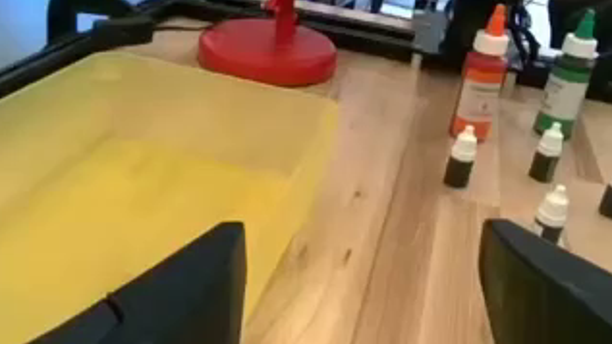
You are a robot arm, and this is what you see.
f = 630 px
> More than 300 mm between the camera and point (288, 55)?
yep
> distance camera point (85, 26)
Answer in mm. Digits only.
668
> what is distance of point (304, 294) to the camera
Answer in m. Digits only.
0.352
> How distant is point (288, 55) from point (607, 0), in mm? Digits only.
1808
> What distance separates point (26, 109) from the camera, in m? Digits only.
0.390
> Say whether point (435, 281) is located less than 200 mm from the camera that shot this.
nope
